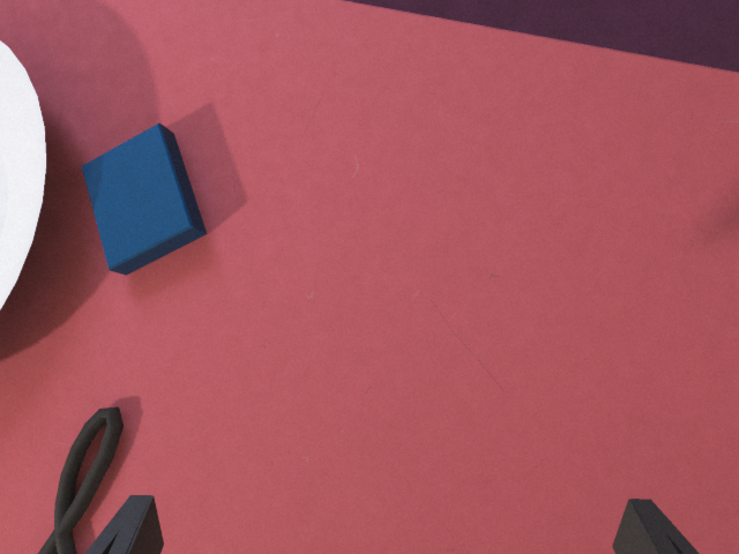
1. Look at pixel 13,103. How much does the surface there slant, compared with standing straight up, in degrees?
60 deg.
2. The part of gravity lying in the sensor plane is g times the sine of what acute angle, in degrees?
19 deg.
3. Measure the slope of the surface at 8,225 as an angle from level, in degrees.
21 deg.
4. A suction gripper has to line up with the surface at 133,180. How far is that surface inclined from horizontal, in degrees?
0 deg.
